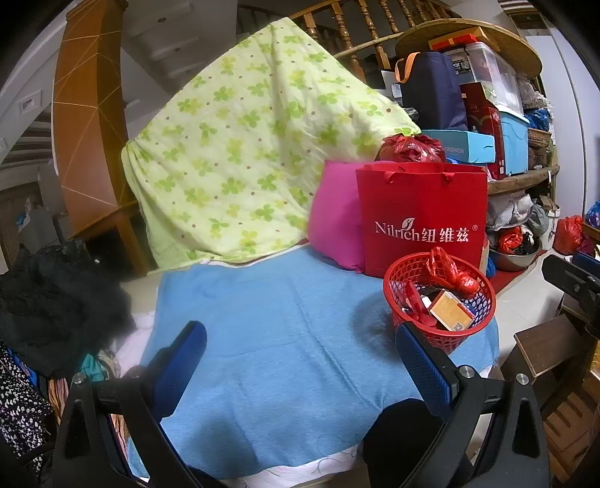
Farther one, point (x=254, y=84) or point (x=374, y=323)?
Point (x=254, y=84).

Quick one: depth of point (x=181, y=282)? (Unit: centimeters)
81.7 cm.

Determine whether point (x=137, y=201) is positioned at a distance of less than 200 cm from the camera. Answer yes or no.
Yes.

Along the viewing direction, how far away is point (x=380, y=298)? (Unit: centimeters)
58.0 cm.

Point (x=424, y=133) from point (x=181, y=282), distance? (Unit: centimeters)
112.0 cm.

